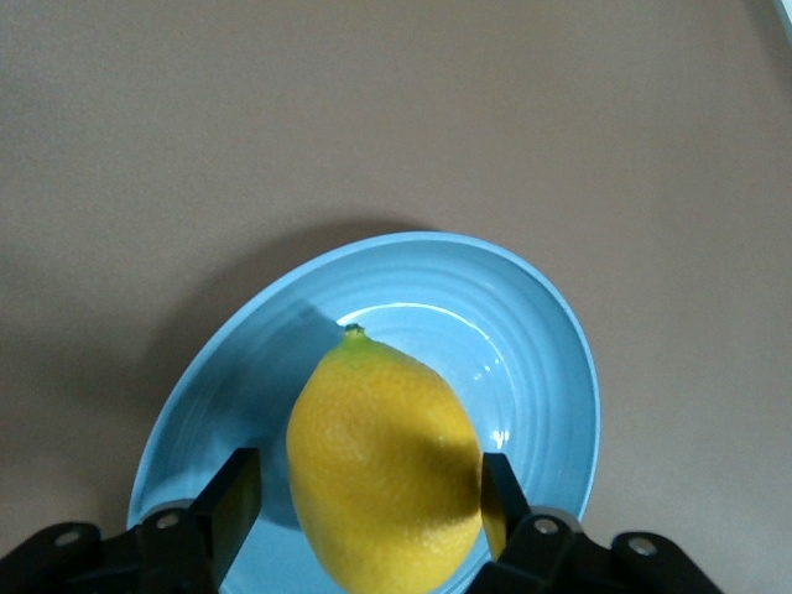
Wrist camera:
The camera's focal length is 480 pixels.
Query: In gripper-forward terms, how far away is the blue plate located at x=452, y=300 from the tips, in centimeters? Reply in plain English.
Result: Along the gripper's pointing direction, the blue plate located at x=452, y=300 lies ahead of the fingertips by 3.9 cm.
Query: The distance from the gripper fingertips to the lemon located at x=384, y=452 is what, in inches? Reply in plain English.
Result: Measured at the fingertips, my distance to the lemon located at x=384, y=452 is 1.2 in.
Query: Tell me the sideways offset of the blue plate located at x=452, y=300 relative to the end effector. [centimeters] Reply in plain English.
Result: To be in line with the blue plate located at x=452, y=300, the fingertips should slide 3.2 cm to the right.
